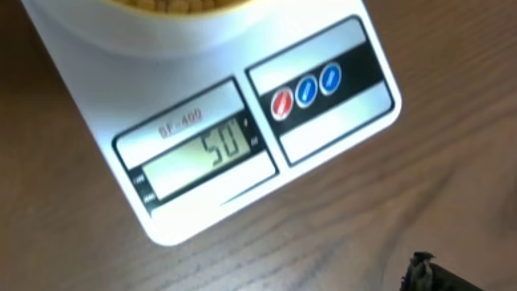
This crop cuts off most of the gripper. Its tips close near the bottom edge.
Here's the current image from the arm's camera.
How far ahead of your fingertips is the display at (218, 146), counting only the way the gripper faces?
11.7cm

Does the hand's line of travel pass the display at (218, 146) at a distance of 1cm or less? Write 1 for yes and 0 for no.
0

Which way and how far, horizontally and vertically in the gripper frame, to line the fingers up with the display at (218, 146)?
right 0.8cm and down 2.6cm

